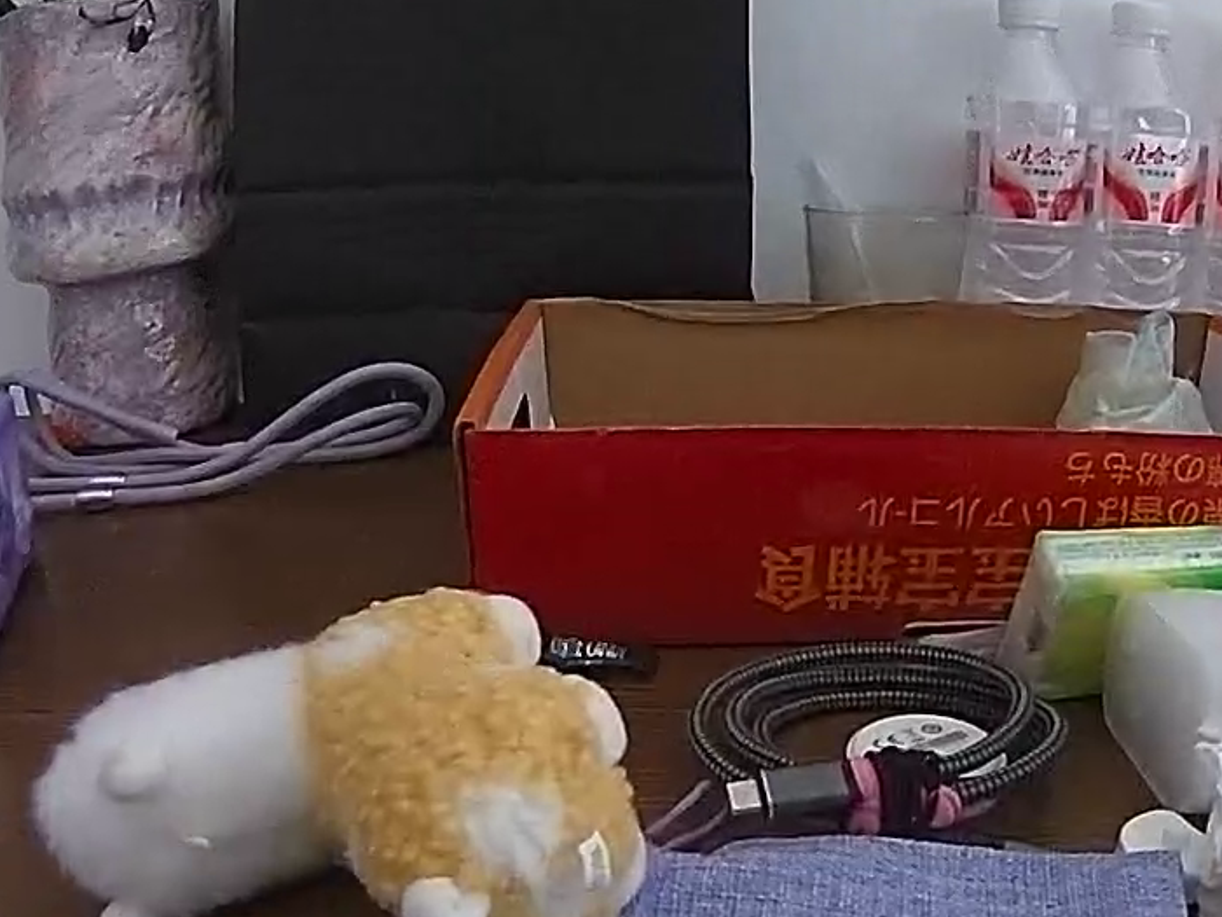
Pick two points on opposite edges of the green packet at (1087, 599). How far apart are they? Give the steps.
True size ≈ 6.7 cm
Edge pixels: (1002, 662), (1189, 524)
Size in pixels = sqrt((1189 - 1002)^2 + (662 - 524)^2) = 232 px
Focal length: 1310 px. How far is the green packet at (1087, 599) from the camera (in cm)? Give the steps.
Depth = focal length * true size / size in pixels = 1310 * 6.7 / 232 = 37.8 cm
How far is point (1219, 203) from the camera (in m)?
0.63
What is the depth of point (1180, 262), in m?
0.64
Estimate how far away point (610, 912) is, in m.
0.25
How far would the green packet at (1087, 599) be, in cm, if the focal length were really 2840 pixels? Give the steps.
Depth = focal length * true size / size in pixels = 2840 * 6.7 / 232 = 82.0 cm
